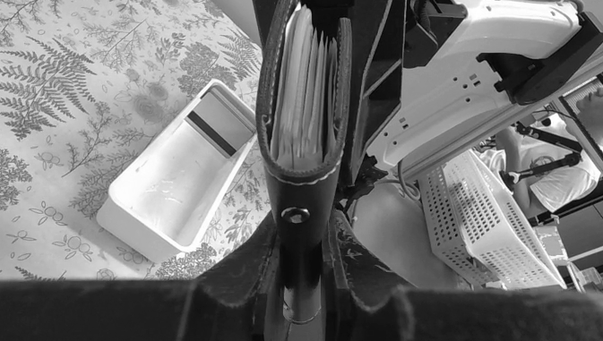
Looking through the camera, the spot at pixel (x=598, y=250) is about 148.6 inches away.
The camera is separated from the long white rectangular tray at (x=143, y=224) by 14.0 inches.
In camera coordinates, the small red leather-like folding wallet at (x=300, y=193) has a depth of 3.4 inches.
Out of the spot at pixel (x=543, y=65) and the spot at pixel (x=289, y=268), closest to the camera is the spot at pixel (x=289, y=268).
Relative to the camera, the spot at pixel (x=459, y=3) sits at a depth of 12.6 inches.
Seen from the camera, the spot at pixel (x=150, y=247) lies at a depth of 15.1 inches.
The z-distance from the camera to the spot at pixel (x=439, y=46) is 12.8 inches.
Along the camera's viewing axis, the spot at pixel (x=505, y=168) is 59.4 inches out.
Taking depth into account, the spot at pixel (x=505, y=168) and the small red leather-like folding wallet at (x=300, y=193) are 64.6 inches apart.
